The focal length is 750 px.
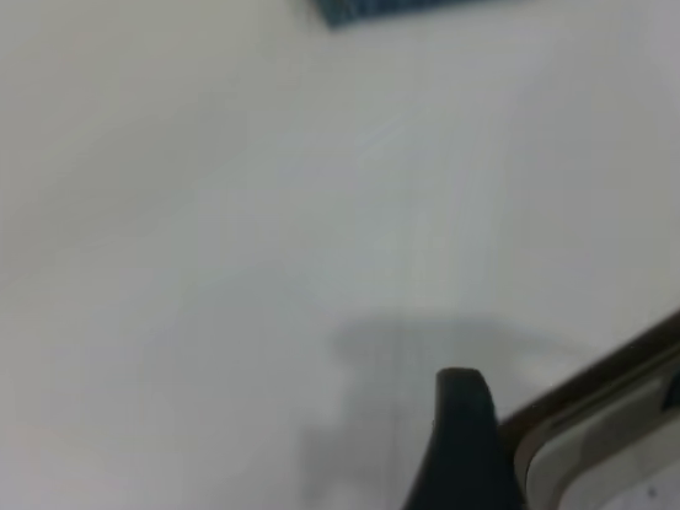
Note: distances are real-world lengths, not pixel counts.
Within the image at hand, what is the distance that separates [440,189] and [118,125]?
0.638 ft

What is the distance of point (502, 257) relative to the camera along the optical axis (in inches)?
16.95

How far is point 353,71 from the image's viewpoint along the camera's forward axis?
0.445 m

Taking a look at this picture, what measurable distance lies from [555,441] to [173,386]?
0.218 meters

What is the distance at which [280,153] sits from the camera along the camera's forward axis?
445mm

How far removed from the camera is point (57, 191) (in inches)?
17.89

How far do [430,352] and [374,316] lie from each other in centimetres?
3.8

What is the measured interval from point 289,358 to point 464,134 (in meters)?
0.165

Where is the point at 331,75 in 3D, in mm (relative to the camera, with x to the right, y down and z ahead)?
(-5, -106, 446)

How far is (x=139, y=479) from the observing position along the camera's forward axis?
43.8 centimetres

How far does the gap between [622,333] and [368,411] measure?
0.151 metres

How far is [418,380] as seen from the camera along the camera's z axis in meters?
0.430

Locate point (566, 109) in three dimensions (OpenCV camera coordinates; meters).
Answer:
(0.130, -0.084, 0.432)

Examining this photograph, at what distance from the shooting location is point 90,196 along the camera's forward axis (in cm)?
45.3

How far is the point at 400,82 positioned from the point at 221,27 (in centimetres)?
11.2

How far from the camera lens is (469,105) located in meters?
0.436

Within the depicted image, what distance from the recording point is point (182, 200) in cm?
44.8

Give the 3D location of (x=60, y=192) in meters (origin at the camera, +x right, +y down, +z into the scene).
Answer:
(-0.165, -0.037, 0.454)
